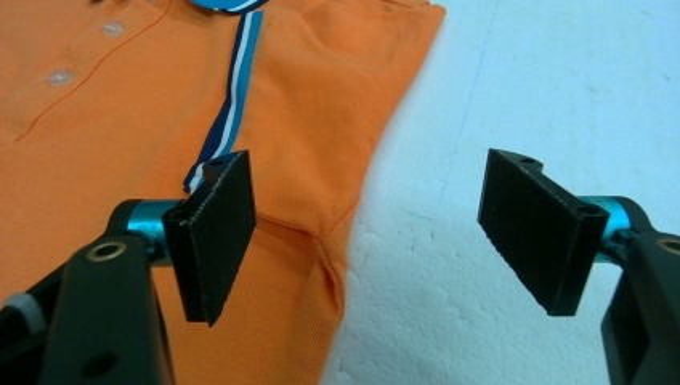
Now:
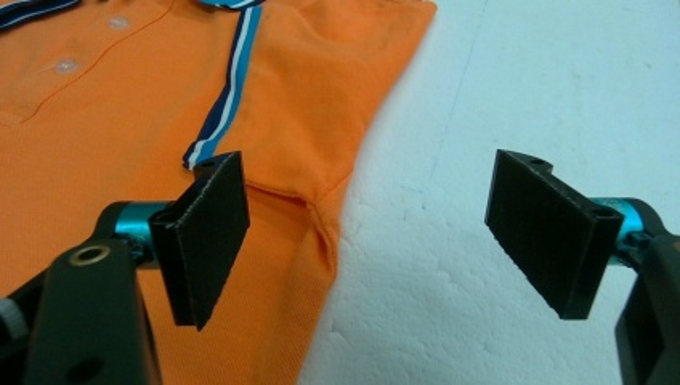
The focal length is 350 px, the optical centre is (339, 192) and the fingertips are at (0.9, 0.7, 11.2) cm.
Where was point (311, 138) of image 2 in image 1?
[316, 164]
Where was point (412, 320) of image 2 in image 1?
[421, 359]
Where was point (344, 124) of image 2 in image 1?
[349, 147]
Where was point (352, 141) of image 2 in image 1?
[358, 167]
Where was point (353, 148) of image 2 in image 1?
[360, 175]
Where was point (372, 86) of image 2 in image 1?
[378, 103]
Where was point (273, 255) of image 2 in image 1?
[279, 289]
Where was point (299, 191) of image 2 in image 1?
[304, 224]
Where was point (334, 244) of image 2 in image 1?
[341, 281]
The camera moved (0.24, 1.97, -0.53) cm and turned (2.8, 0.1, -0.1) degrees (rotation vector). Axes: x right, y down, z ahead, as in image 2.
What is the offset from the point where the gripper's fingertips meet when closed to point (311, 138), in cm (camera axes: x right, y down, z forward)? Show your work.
Match in image 1: (316, 164)
Lens distortion: small
Corrected for the turn = (316, 164) rotated by (-2.8, -0.1, 0.1) degrees = (315, 181)
Shift in y = 181 - 138 = 43 px
Pixels from centre = 181 - 192 = -11 px
Depth = (focal length * move down - pixels from centre * move ahead) / shift = (350 * 1.97 - (-11) * (-0.53)) / 43 = (689.5 - 5.83) / 43 = 683.67 / 43 = 15.9 cm
Right of the camera = (x - centre x) * depth / focal length = (311 - 339) * 15.9 / 350 = -1.3 cm
Down from the camera = (y - centre y) * depth / focal length = (138 - 192) * 15.9 / 350 = -2.5 cm
Offset = (right, down, depth) - fingertips = (-1.3, -2.5, 15.9) - (0.9, 0.7, 11.2) = (-2.2, -3.2, 4.7) cm
If I closed now, would that point be between the fingertips? no
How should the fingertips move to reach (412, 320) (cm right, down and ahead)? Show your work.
Match in image 1: (421, 359)
Lens distortion: small
Corrected for the turn = (421, 359) rotated by (-2.8, -0.1, 0.1) degrees = (422, 381)
Shift in y = 381 - 320 = 61 px
Pixels from centre = 381 - 192 = 189 px
Depth = (focal length * move down - pixels from centre * move ahead) / shift = (350 * 1.97 - 189 * (-0.53)) / 61 = (689.5 - (-100.17)) / 61 = 789.67 / 61 = 12.9 cm
Right of the camera = (x - centre x) * depth / focal length = (412 - 339) * 12.9 / 350 = 2.7 cm
Down from the camera = (y - centre y) * depth / focal length = (320 - 192) * 12.9 / 350 = 4.7 cm
Offset = (right, down, depth) - fingertips = (2.7, 4.7, 12.9) - (0.9, 0.7, 11.2) = (1.8, 4.0, 1.7) cm
If I closed now, would that point be between the fingertips? no
